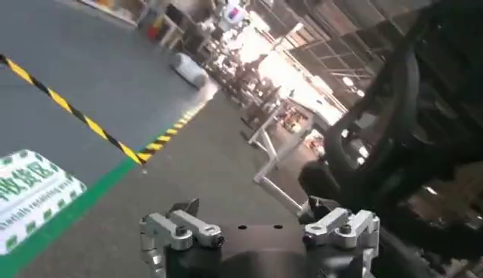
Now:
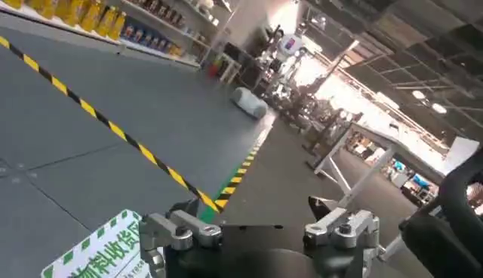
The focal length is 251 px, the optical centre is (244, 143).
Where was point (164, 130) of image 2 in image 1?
[85, 81]
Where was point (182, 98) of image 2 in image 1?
[111, 54]
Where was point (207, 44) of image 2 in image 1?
[146, 2]
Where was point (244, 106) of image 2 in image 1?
[184, 73]
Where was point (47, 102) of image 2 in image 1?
out of view
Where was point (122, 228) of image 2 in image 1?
[20, 167]
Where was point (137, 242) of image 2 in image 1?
[38, 180]
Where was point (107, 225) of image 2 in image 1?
[1, 162]
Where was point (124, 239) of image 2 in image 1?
[22, 177]
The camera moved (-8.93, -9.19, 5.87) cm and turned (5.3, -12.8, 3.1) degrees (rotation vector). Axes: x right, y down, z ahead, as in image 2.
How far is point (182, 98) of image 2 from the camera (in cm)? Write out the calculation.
Match in image 1: (111, 54)
Lens distortion: small
Corrected for the turn = (111, 54) rotated by (-5.3, 12.8, -3.1) degrees = (175, 91)
Parallax in x = 175 - 182 = -7 px, too small to triangulate
Depth by eye ≈ 244.1 cm
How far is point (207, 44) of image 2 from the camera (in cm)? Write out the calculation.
Match in image 1: (146, 2)
Lens distortion: small
Corrected for the turn = (146, 2) rotated by (-5.3, 12.8, -3.1) degrees = (203, 42)
Parallax in x = 203 - 207 = -4 px, too small to triangulate
Depth by eye ≈ 407.0 cm
